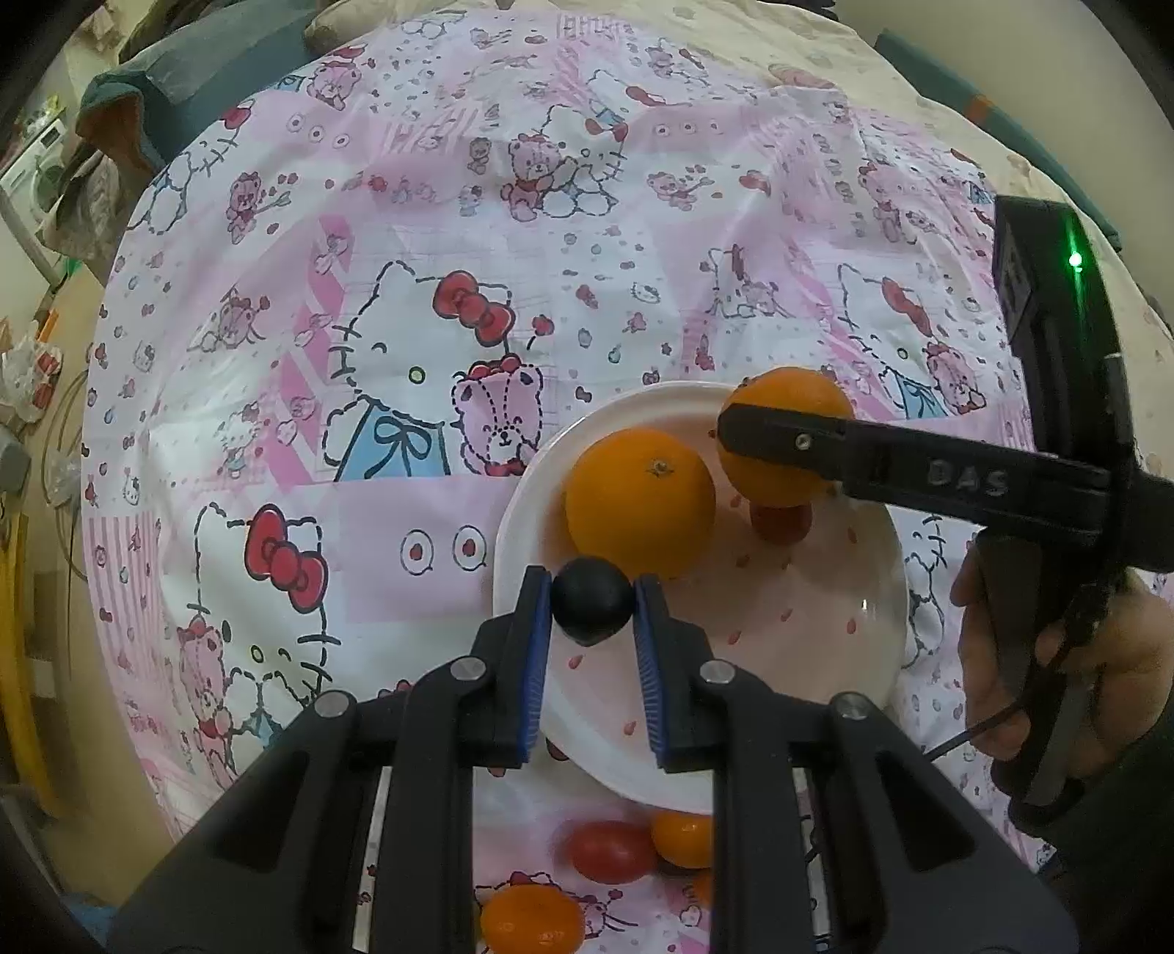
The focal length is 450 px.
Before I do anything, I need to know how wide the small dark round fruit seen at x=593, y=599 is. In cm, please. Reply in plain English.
Side to side, the width of the small dark round fruit seen at x=593, y=599 is about 2.1 centimetres.
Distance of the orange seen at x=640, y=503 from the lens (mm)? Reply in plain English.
The range from the camera to the orange seen at x=640, y=503 is 164 millimetres.
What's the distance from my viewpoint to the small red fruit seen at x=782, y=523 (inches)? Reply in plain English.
The depth of the small red fruit seen at x=782, y=523 is 7.9 inches.
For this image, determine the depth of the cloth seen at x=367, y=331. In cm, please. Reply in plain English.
Relative to the camera, the cloth seen at x=367, y=331 sits at a depth of 20.8 centimetres.
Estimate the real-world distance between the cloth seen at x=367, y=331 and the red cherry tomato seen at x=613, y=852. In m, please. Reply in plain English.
Going straight from the cloth seen at x=367, y=331 to the red cherry tomato seen at x=613, y=852 covers 0.268 metres.
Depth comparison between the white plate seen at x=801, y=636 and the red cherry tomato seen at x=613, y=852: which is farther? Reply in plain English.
Comparing how far the white plate seen at x=801, y=636 and the red cherry tomato seen at x=613, y=852 are from the camera, the farther is the white plate.
